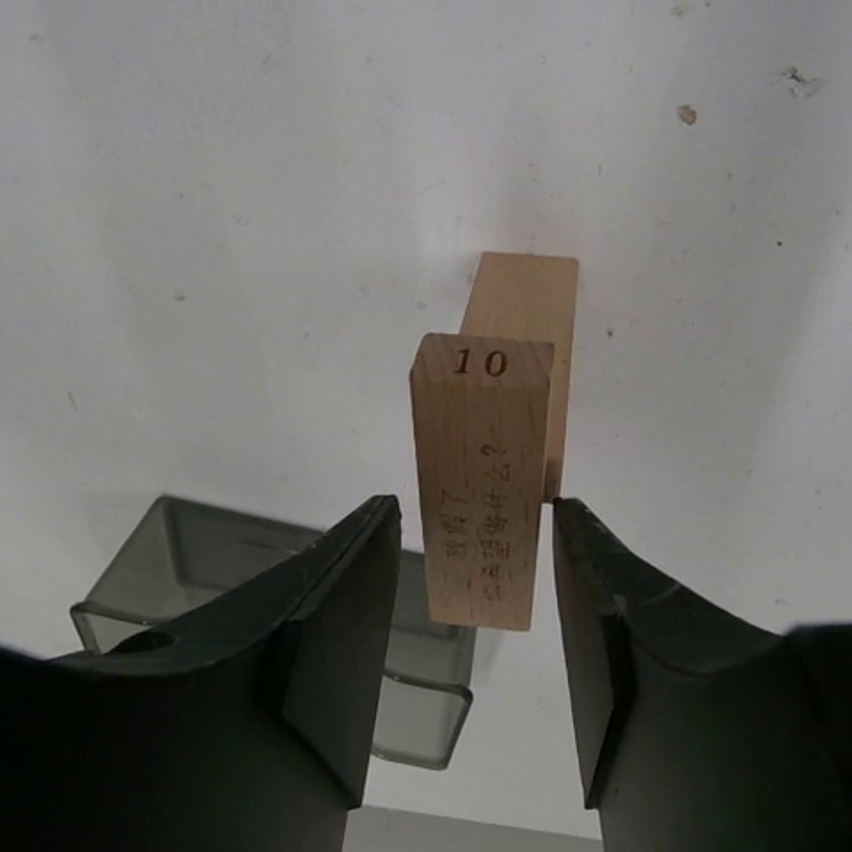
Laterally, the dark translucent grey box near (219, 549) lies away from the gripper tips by 5.0 in left.
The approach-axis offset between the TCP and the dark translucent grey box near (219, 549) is 3.4 in.
